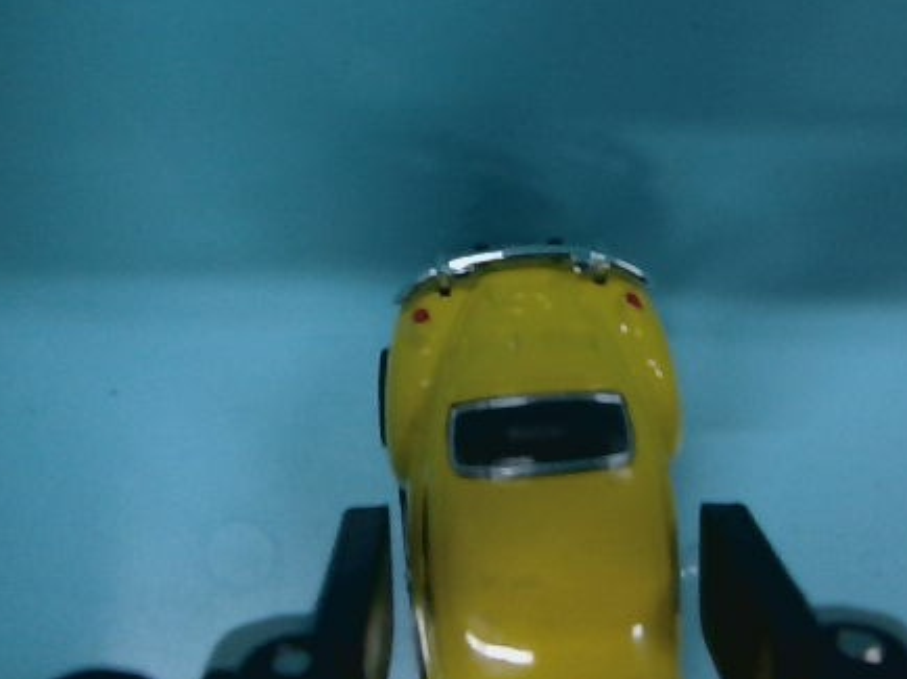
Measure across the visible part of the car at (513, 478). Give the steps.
Physical size: about 3.7 cm
Edges: (398, 480), (670, 476)
Size in pixels = sqrt((670 - 398)^2 + (480 - 476)^2) = 272 px
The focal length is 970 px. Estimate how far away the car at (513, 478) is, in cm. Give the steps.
Distance = focal length * physical size / size in pixels = 970 * 3.7 / 272 = 13.2 cm
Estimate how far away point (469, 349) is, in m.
0.134
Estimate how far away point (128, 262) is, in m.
0.177
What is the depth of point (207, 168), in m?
0.174
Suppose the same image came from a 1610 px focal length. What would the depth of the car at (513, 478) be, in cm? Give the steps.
Distance = focal length * physical size / size in pixels = 1610 * 3.7 / 272 = 21.9 cm
